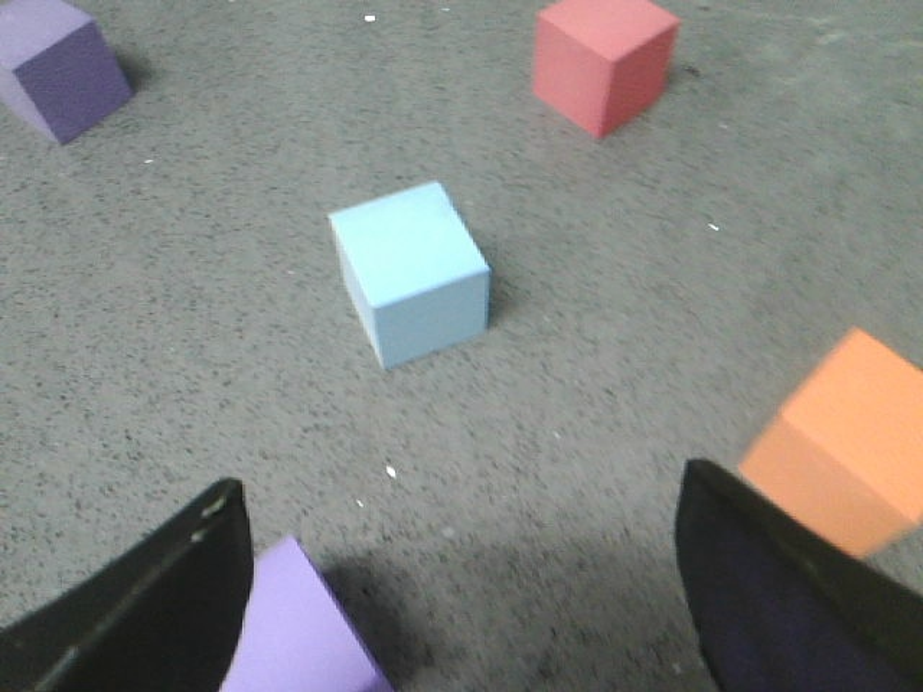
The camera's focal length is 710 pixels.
Prompt: What left-right and up-down translation of the end effector aligns it with the purple cube at <62, 80>, leaving depth alone?
Response: 248 mm to the left, 60 mm up

Prompt: Measured only along the gripper's pointing direction, how far away from the fingertips is the purple cube at <62, 80>?
Response: 366 mm

